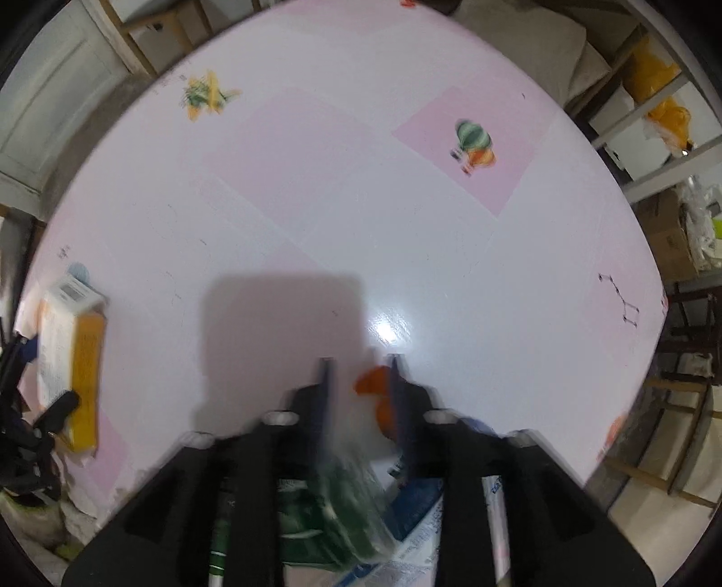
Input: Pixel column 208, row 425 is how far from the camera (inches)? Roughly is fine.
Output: 6 in
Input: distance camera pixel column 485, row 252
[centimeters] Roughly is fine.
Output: 16 cm
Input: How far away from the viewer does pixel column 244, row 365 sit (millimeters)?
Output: 147 mm
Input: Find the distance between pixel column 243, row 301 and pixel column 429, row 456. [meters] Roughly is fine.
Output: 0.13 m
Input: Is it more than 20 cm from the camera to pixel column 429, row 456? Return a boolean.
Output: false
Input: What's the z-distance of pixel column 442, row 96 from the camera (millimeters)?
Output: 175 mm
